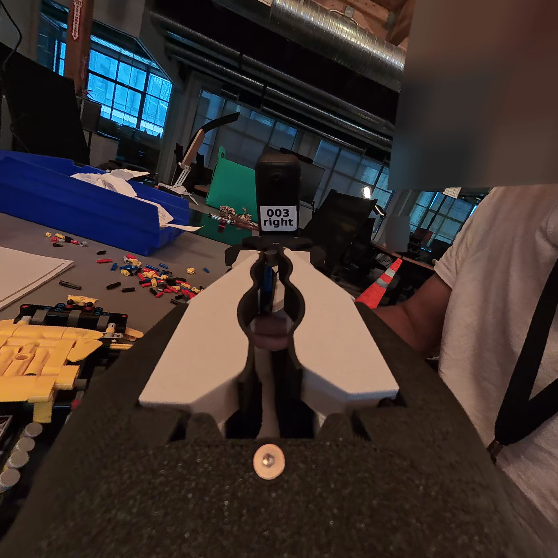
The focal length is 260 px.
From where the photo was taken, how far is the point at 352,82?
4694mm

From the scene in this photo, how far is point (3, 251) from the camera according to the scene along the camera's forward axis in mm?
348

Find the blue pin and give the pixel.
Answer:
[267,282]

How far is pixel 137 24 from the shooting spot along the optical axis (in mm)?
4277

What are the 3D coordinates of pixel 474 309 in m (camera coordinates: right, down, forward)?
(0.239, 0.037, 0.328)

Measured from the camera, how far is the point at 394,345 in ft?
0.261

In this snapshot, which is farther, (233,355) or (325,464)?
(233,355)

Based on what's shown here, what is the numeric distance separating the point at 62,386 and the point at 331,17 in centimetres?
404.0

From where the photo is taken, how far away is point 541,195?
0.278m

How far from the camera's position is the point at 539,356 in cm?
23.3

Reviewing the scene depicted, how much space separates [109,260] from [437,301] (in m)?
0.518

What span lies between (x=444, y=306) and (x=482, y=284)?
78 mm

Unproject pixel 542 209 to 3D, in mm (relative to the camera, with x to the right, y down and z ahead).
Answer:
(267, -71, 273)

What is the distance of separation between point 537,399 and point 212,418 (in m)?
0.289

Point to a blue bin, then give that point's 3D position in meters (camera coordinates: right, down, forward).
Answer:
[79, 200], at (-0.346, -0.136, 0.453)

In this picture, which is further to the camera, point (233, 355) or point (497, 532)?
point (233, 355)

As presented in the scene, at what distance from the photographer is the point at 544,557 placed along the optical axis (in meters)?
0.219

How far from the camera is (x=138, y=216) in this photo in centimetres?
46.7

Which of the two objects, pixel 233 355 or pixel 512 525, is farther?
pixel 233 355
